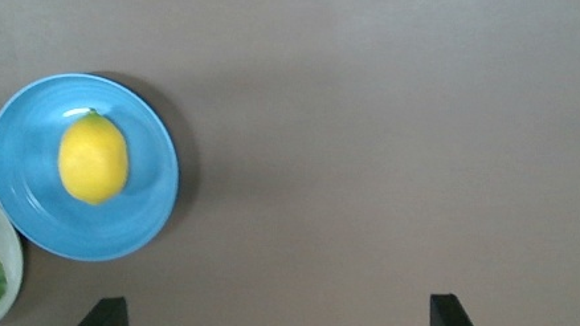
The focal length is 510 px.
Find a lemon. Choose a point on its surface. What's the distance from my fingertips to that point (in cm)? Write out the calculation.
Where the fingertips would meet: pixel (280, 302), depth ≈ 16.4 cm
Lemon: pixel (92, 158), depth ≈ 47.8 cm
Forward = object depth - fingertip depth = 47.8 - 16.4 = 31.4 cm
Right of the fingertips ≈ -19.7 cm
Down from the fingertips ≈ -2.0 cm
Straight-line distance = √(forward² + right² + down²) = √(31.4² + (-19.7)² + (-2.0)²) = 37.1 cm
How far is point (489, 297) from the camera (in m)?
0.553
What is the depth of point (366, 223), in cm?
54.5
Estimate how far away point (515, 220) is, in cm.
53.7
